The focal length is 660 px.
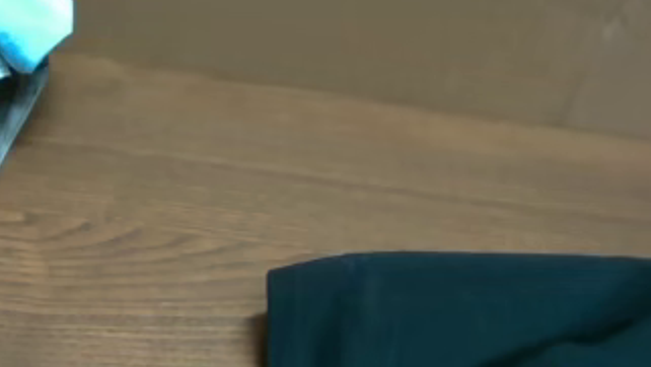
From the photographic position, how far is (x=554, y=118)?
2.259ft

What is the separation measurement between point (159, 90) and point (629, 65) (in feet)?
1.44

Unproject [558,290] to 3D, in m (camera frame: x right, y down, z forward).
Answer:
(0.112, 0.052, 0.347)

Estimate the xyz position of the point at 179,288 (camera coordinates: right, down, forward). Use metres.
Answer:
(-0.081, 0.058, 0.356)

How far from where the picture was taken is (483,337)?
0.33 m

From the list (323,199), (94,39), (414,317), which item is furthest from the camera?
(94,39)

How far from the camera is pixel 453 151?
1.927 ft

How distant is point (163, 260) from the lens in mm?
372

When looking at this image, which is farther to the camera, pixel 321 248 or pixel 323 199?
pixel 323 199

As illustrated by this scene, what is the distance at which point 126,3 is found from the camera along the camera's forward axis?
554mm

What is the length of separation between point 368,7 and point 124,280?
352 millimetres

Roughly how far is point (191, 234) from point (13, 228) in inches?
4.16

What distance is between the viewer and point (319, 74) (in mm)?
621

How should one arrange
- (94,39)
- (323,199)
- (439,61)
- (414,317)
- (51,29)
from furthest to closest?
(439,61), (94,39), (323,199), (51,29), (414,317)

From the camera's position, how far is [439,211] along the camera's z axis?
19.48 inches

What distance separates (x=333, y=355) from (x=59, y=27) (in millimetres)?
278

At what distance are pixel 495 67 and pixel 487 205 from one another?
180 mm

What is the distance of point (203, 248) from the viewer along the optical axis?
39.1cm

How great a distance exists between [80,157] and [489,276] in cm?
27.4

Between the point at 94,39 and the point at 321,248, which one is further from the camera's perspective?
the point at 94,39

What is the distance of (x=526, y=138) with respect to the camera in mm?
651

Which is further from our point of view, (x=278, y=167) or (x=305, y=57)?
(x=305, y=57)

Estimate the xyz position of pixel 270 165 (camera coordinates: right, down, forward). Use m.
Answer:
(-0.042, -0.014, 0.492)
